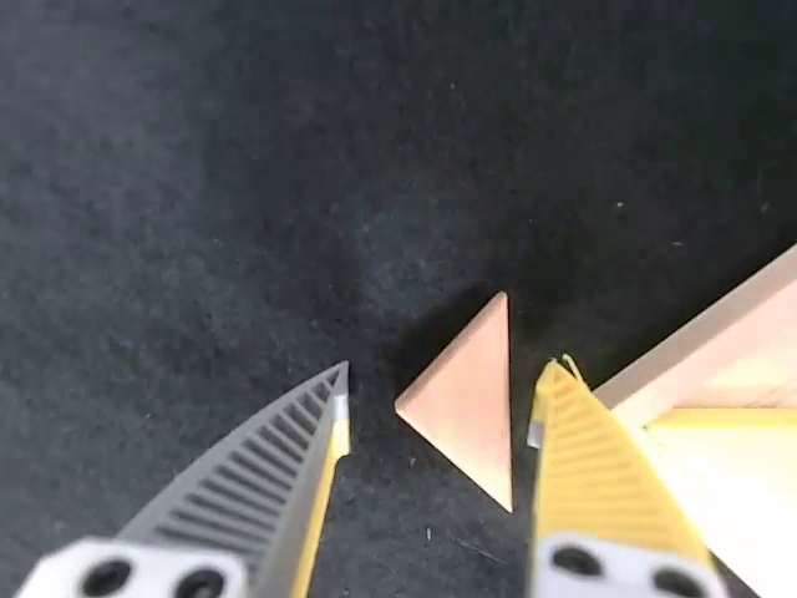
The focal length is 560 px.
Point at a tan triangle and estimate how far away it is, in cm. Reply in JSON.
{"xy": [455, 404], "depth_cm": 14.3}
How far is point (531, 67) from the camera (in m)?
0.115
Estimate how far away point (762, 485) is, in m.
0.154
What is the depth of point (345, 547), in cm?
17.1
